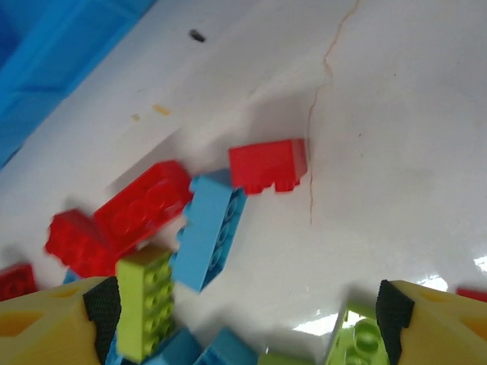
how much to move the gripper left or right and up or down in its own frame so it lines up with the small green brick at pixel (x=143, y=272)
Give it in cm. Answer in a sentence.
The in-plane displacement from the gripper axis to the small green brick at pixel (x=143, y=272) amounts to 6 cm left and 6 cm down.
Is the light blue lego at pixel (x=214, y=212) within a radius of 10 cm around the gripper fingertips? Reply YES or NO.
YES
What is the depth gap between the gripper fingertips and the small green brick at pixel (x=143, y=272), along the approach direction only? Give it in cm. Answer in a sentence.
For the fingertips to be even with the small green brick at pixel (x=143, y=272), the arm must advance 7 cm.
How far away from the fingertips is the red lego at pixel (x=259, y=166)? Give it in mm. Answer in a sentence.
From the fingertips, the distance to the red lego at pixel (x=259, y=166) comes to 71 mm.
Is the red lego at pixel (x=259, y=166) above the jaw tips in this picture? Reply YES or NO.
YES.
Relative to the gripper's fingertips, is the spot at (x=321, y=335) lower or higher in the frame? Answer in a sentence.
In the frame, the spot at (x=321, y=335) appears lower than the gripper's fingertips.
